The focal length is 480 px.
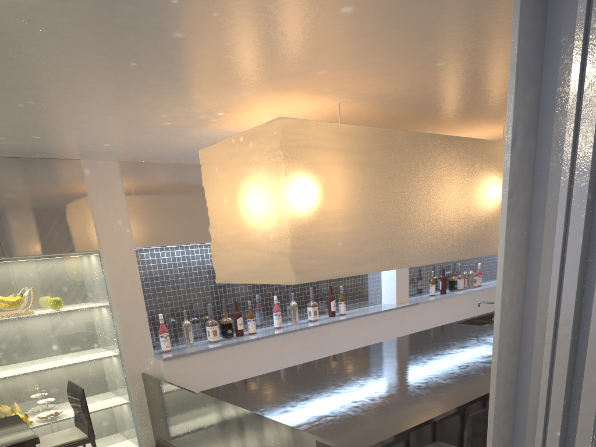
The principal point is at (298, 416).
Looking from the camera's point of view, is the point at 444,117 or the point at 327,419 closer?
the point at 327,419

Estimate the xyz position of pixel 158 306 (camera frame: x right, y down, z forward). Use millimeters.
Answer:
(-671, -527, 2304)

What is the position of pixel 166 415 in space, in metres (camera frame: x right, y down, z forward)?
(-0.58, 0.00, 2.10)

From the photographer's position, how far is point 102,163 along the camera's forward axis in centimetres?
191

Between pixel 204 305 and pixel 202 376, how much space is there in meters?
0.41

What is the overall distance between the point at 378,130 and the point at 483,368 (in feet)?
2.88

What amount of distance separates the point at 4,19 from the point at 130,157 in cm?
121

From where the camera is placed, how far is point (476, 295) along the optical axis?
11.9 ft

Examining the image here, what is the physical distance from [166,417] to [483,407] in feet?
4.30

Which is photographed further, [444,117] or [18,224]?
[18,224]

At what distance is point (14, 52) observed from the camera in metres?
0.87

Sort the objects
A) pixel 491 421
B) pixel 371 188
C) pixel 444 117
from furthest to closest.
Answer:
1. pixel 444 117
2. pixel 371 188
3. pixel 491 421

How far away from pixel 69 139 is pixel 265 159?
2.33ft

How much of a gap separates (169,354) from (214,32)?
1.48 metres

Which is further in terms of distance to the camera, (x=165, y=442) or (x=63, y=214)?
(x=63, y=214)

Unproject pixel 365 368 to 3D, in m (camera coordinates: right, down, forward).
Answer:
(0.27, -0.19, 1.90)

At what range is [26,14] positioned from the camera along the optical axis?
0.75 metres

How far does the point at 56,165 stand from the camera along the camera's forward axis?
1.80 metres

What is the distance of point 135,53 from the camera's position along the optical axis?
0.92m

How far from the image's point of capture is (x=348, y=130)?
136cm

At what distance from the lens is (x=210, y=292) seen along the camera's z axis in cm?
246

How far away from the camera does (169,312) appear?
7.69ft

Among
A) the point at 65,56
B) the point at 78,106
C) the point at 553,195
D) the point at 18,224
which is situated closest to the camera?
the point at 553,195
